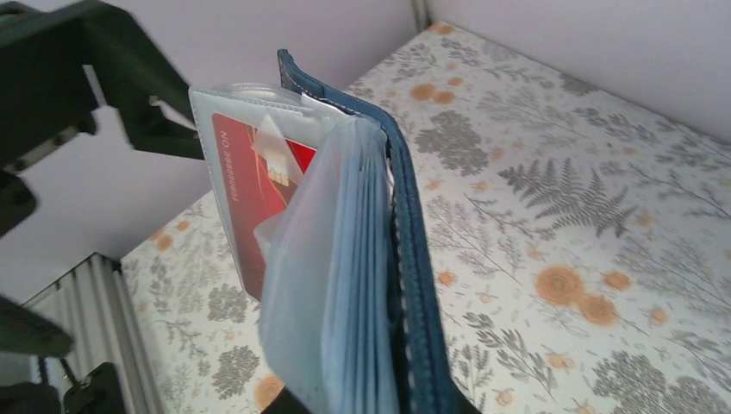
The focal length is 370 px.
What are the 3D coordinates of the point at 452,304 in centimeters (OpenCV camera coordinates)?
(9.6, 10.6, 41.4)

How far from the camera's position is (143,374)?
47.8 centimetres

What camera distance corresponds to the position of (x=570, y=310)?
37.8 cm

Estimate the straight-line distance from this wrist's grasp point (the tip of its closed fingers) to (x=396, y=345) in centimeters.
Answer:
3.7

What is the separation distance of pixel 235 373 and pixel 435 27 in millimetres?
655

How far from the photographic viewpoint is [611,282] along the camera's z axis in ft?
1.245

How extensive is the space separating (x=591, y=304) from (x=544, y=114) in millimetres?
269

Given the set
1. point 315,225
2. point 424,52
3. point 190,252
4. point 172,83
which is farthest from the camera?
point 424,52

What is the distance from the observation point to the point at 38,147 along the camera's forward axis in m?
0.160

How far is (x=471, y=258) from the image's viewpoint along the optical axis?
43.6 cm

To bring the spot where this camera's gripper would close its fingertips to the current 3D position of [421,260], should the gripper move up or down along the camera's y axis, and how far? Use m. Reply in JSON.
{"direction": "up", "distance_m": 0.025}

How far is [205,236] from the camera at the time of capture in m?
0.573

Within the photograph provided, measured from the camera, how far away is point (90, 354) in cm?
51.6

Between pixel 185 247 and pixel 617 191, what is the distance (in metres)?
0.597

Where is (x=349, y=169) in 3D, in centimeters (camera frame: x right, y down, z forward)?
(-0.4, -0.9, 7.8)

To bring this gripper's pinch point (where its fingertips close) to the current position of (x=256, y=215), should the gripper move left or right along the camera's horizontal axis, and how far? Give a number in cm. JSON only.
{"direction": "left", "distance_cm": 4.1}

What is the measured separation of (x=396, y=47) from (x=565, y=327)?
582 mm

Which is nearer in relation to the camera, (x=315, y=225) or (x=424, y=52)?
(x=315, y=225)

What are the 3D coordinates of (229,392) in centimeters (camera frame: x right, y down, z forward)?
(-16.2, 21.4, 43.4)

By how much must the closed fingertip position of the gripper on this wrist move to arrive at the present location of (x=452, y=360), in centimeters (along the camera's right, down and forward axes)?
(8.7, 12.3, 28.8)

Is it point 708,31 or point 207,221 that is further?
point 207,221

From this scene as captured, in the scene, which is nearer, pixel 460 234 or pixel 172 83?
pixel 172 83

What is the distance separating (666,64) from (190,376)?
2.228ft

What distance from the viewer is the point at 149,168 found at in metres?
0.583

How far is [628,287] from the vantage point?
372mm

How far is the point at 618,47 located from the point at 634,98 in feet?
0.239

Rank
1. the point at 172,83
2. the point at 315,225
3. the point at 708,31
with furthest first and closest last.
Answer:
the point at 708,31 → the point at 172,83 → the point at 315,225
